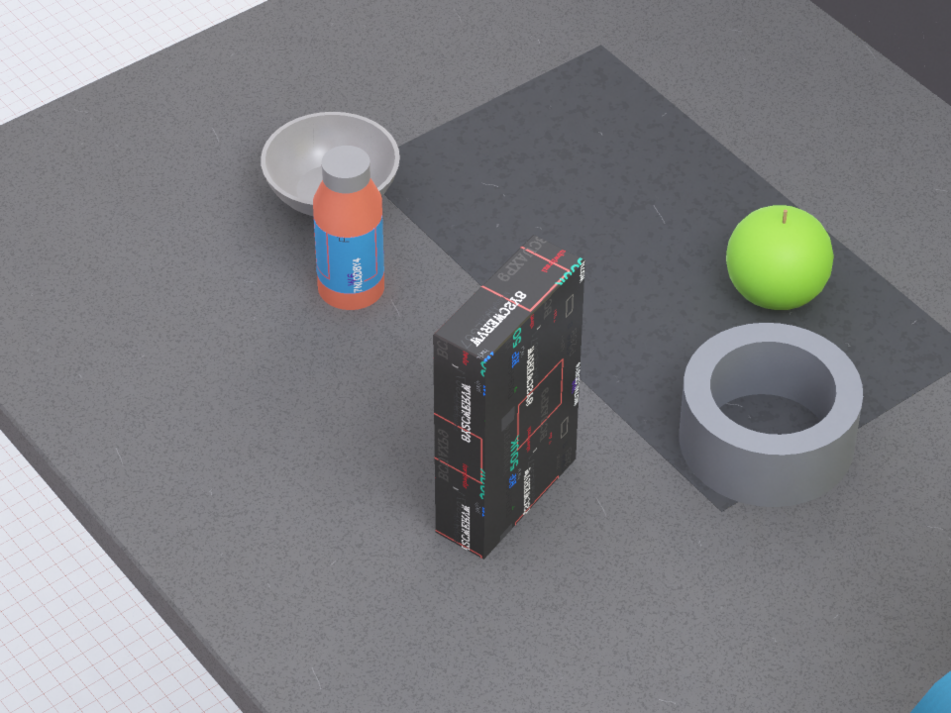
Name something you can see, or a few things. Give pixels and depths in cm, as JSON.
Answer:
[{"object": "bowl", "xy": [307, 146], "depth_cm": 178.6}, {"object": "bottle", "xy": [349, 231], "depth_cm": 165.0}]

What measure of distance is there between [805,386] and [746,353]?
0.147 feet

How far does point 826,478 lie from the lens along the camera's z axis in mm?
1586

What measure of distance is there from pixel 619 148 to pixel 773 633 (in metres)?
0.42

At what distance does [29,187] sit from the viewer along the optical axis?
1779 millimetres

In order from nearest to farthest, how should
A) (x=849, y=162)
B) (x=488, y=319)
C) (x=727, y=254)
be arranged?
1. (x=488, y=319)
2. (x=727, y=254)
3. (x=849, y=162)

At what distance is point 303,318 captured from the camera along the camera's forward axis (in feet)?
5.57

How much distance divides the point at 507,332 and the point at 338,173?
9.01 inches

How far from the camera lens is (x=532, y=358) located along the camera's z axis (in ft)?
4.88

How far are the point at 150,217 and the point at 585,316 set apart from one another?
302 millimetres

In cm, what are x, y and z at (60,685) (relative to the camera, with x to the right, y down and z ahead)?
(-35.3, 28.0, 224.6)

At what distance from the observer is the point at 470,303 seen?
4.804ft

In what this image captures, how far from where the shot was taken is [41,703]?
2234 millimetres

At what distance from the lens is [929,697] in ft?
4.03

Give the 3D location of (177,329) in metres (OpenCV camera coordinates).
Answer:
(-0.191, -0.017, 1.689)

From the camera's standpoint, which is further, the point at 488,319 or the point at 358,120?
the point at 358,120

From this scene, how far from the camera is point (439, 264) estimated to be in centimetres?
173.0

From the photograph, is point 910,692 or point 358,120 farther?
point 358,120
